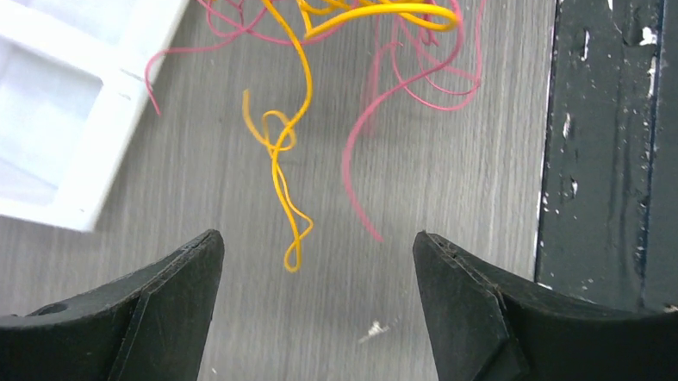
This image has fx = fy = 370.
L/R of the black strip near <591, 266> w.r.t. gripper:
Right.
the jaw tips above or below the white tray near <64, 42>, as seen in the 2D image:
Below.
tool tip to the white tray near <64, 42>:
0.227 m.
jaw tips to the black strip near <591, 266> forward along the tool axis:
0.034 m.
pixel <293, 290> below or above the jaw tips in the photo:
Below.
